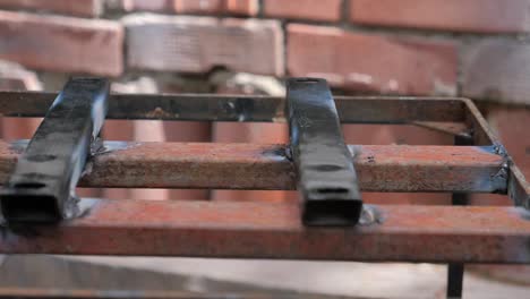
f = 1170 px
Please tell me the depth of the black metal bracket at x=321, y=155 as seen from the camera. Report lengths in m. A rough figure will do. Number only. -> 0.98
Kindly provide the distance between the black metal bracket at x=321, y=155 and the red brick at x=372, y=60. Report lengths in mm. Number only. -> 527
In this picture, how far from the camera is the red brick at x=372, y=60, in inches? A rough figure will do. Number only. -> 59
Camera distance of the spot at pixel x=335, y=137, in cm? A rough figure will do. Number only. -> 101
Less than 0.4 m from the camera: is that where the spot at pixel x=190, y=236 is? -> no
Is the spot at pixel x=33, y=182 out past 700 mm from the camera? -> yes
